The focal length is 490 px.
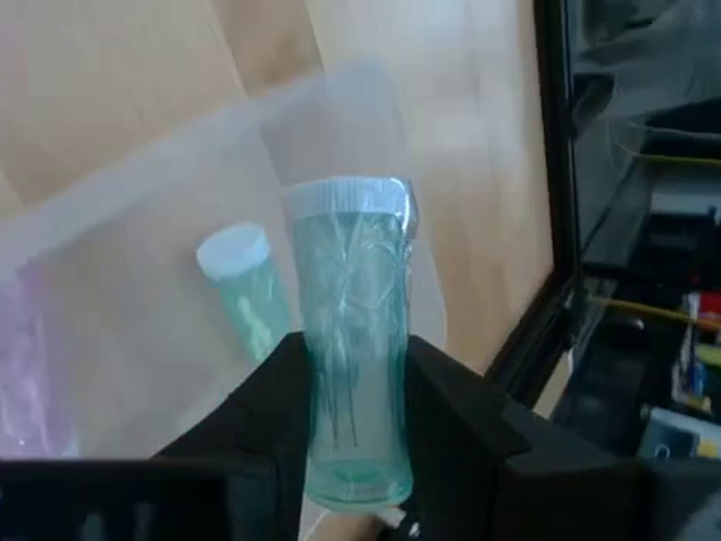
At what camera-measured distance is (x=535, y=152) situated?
41.9cm

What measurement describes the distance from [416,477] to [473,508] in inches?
0.93

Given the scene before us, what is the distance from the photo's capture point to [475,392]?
2.92 inches

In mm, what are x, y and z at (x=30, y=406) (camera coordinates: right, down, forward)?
(-105, 43, 143)

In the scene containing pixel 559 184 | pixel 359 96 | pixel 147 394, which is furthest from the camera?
pixel 559 184

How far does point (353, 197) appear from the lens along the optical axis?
0.301ft

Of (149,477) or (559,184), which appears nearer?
(149,477)

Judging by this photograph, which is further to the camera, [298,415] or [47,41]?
[47,41]

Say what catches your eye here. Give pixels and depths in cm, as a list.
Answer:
- teal vial (347, 301): 9.4 cm
- pink vial (12, 368): 13.8 cm

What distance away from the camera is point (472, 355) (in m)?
0.384

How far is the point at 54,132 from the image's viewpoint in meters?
0.138

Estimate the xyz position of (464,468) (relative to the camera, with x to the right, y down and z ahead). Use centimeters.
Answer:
(1.4, 2.7, 6.8)

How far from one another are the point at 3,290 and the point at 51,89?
6.2 cm

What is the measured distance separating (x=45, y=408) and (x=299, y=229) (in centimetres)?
11.5

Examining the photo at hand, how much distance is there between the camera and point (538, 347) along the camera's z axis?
450mm

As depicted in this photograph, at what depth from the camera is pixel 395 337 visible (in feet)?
0.316

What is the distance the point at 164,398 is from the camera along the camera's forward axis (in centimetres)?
18.0

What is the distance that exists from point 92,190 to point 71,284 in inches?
1.24
